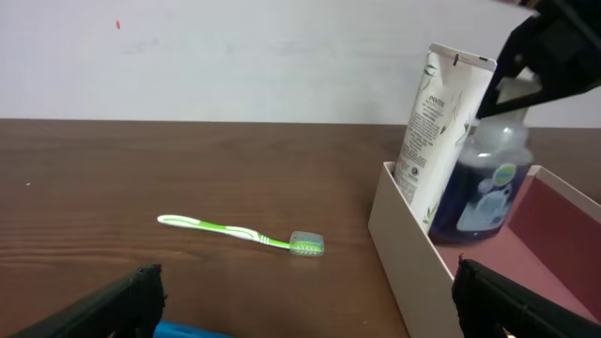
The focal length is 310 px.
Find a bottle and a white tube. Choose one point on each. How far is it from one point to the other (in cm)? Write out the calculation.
Bottle: at (495, 156), depth ≈ 27.6 cm
White tube: at (457, 71), depth ≈ 23.6 cm
Gap across the image ≈ 8.4 cm
Depth gap = 27.6 − 23.6 = 4.0 cm
Straight-line distance = √(gap across the image² + depth gap²) = √(8.4² + 4.0²) = 9.3 cm
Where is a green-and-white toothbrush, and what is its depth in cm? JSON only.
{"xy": [305, 245], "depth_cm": 31.9}
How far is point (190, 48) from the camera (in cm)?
52.3
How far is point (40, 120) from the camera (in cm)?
54.7
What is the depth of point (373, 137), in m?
0.59
